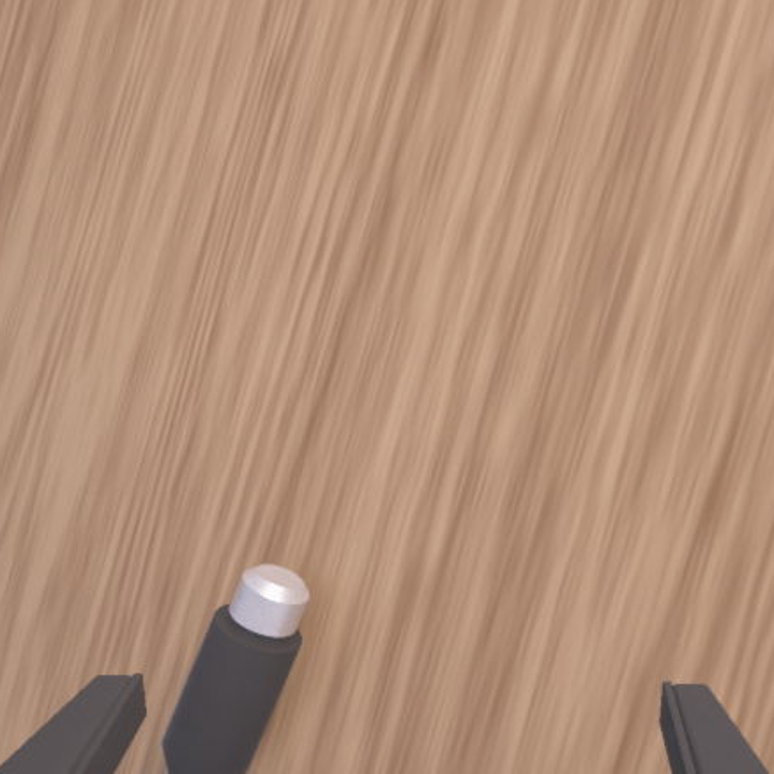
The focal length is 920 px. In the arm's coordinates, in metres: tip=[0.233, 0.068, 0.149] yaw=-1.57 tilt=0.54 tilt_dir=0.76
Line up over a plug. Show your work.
Plug: pixel (237, 675)
Going straight down, the gripper lands at: (551, 615)
Gap right in the picture ~ -0.071 m
Gap up in the picture ~ -0.016 m
Picture right, in the arm's axes = (cos(yaw), sin(yaw)) = (cos(-1.57), sin(-1.57)) = (0.001, -1.000)
Picture up, in the arm's axes = (-sin(yaw), cos(yaw)) = (1.000, 0.001)
Move = gap right * picture right + gap up * picture up = -0.071 * (0.001, -1.000) + (-0.016) * (1.000, 0.001) = (-0.016, 0.071) m
Goal = tip + move = (0.233, 0.068) + (-0.016, 0.071) = (0.217, 0.139) m
Distance to move = sqrt((-0.016)**2 + 0.071**2) = 0.073 m
Already lined up (within 0.02 m)? 0.073 >= 0.02, so no
